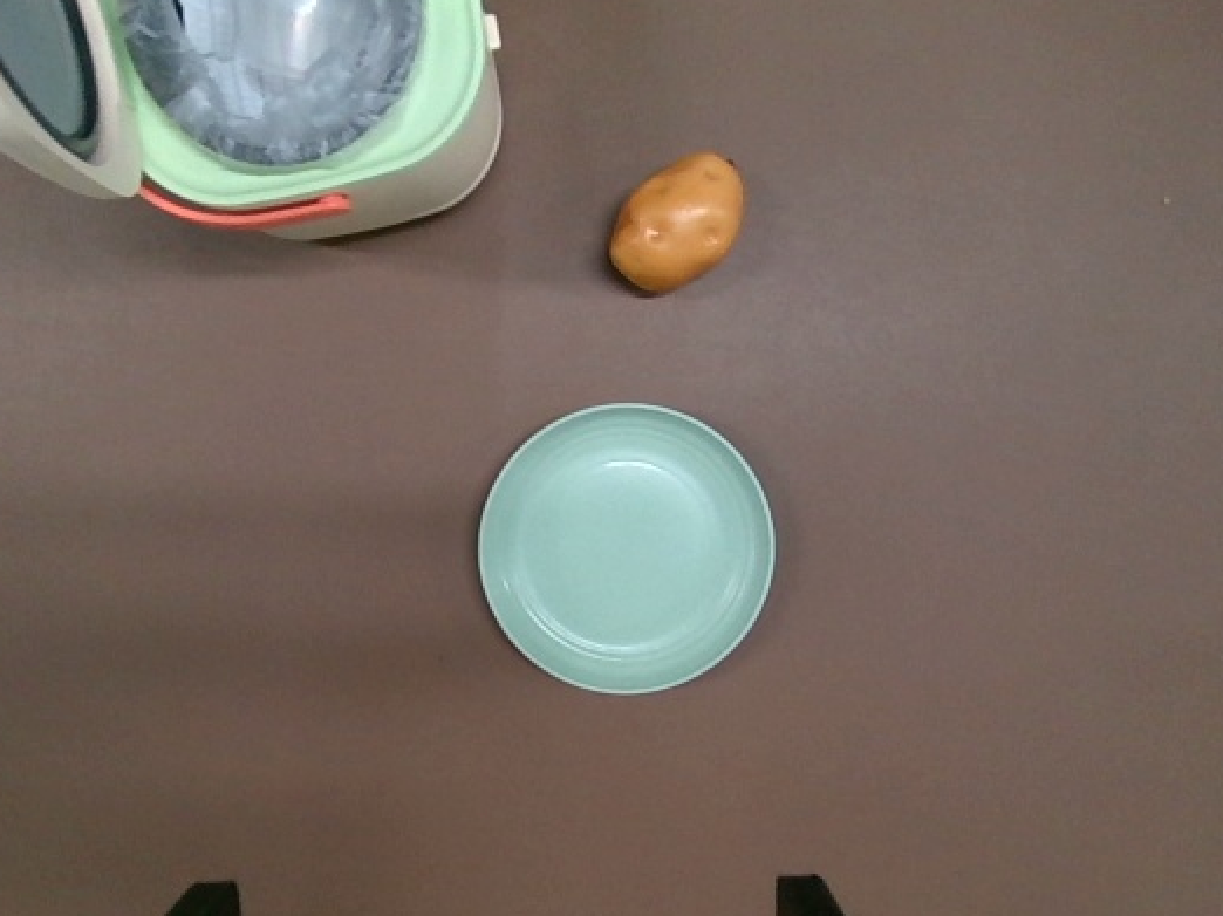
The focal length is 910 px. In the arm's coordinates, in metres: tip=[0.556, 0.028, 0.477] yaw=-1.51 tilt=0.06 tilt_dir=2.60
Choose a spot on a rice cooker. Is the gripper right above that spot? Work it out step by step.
Rice cooker: at (202, 113)
Going straight down, the gripper lands at: (589, 510)
Offset right in the image ~ -0.172 m
Offset up in the image ~ 0.213 m
Image right, in the arm's axes = (cos(yaw), sin(yaw)) = (cos(-1.51), sin(-1.51)) = (0.061, -0.998)
Image up, in the arm's axes = (-sin(yaw), cos(yaw)) = (0.998, 0.061)
Move = offset right * image right + offset up * image up = -0.172 * (0.061, -0.998) + 0.213 * (0.998, 0.061) = (0.202, 0.185) m
Goal = tip + move = (0.556, 0.028) + (0.202, 0.185) = (0.758, 0.213) m
Distance to move = sqrt(0.202**2 + 0.185**2) = 0.274 m
Lined up (within 0.02 m)? 0.274 >= 0.02, so no
